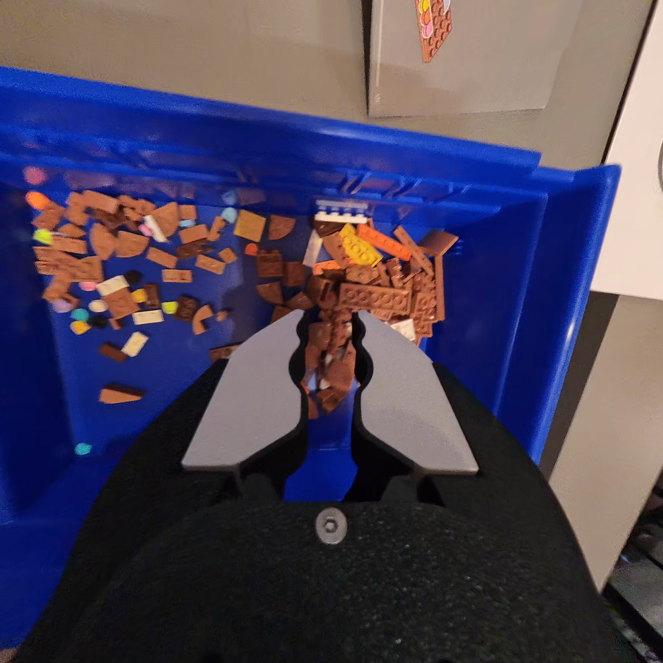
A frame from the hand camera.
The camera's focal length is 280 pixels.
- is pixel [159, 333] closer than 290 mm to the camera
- yes
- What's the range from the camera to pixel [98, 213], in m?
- 0.162 m
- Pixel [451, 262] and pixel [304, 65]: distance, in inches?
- 6.1 in
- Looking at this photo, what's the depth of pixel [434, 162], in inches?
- 4.2 in
